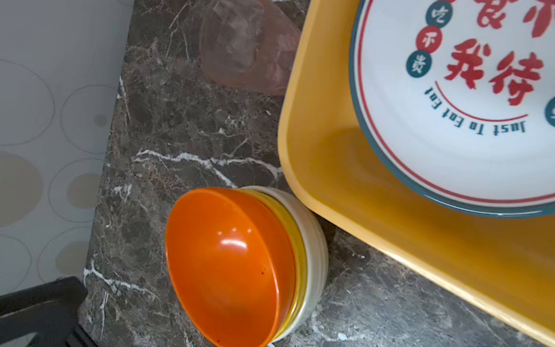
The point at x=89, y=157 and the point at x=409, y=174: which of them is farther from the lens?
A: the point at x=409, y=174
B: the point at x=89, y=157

B

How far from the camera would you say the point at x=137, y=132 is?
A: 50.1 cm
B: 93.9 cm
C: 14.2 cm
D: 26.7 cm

A

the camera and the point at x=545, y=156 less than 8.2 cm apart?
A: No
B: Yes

A

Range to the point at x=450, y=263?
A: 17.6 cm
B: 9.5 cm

A

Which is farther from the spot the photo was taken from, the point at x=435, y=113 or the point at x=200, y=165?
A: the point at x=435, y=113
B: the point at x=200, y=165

B

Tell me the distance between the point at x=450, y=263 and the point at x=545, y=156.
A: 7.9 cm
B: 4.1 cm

A

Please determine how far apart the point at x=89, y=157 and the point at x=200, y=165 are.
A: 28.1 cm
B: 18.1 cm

A

